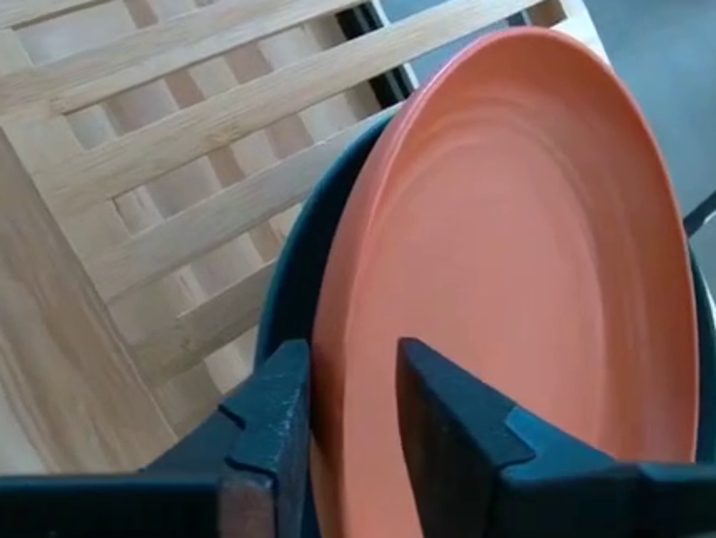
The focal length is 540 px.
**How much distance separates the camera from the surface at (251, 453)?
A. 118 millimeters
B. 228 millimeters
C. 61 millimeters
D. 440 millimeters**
C.

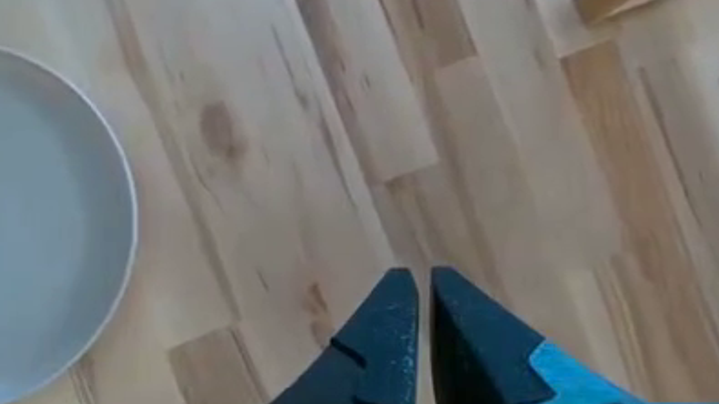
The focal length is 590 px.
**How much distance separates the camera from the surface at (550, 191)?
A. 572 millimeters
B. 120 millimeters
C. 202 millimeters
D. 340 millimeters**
D.

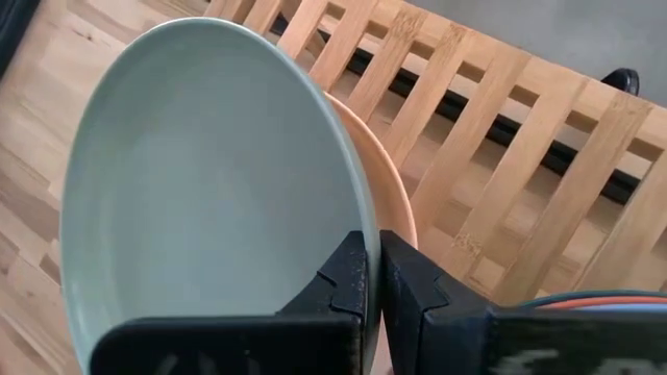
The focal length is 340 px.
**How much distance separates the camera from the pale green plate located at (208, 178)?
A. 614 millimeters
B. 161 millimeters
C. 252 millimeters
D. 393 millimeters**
B.

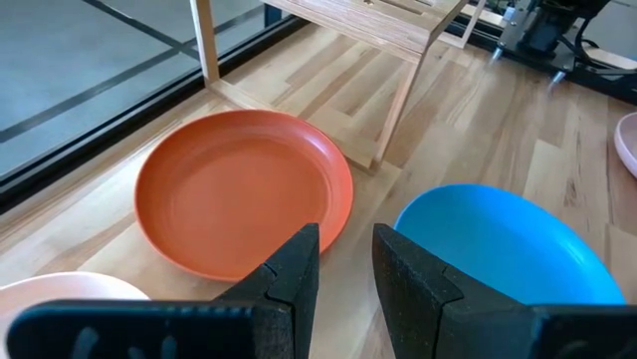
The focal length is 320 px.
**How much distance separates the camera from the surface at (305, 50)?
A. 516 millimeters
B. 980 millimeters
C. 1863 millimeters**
A.

